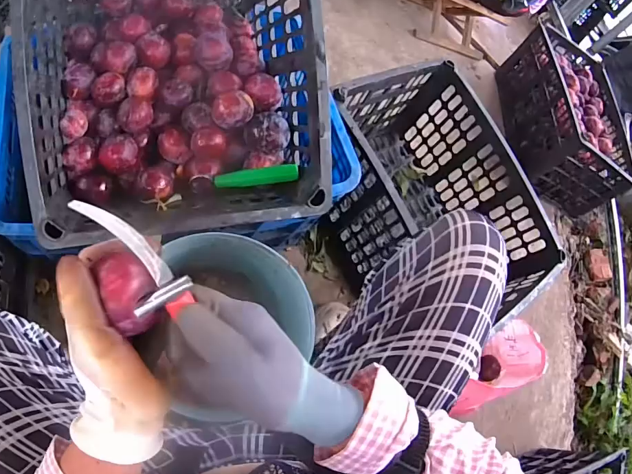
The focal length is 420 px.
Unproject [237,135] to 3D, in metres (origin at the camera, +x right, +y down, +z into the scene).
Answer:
(-0.100, -0.132, 0.531)

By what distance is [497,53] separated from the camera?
145.0cm

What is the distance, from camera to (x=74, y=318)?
212mm

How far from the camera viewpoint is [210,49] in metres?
0.504

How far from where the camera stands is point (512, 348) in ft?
2.953

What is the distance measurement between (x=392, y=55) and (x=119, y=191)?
37.69 inches

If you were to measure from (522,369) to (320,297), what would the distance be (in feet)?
1.698

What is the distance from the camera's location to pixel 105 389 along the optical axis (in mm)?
222

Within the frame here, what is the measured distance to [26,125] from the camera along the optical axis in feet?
1.116

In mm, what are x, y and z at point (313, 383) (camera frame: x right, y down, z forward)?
(1, 104, 290)

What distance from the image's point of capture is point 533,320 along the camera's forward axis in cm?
104.4

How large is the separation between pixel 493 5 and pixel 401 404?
3.991 ft

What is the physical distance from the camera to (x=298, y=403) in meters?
0.252

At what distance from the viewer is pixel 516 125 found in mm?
1222

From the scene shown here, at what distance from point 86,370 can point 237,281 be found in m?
0.483

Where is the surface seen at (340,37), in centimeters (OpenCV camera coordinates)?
(9.4, -58.3, 115.3)
